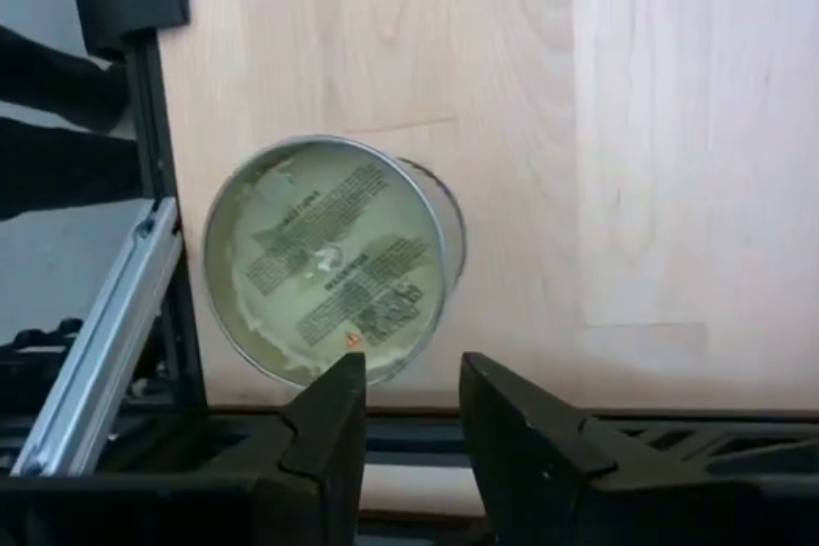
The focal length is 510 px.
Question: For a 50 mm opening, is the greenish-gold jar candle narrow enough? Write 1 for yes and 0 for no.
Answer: 0

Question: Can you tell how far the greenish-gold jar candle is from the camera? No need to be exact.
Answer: 160 mm

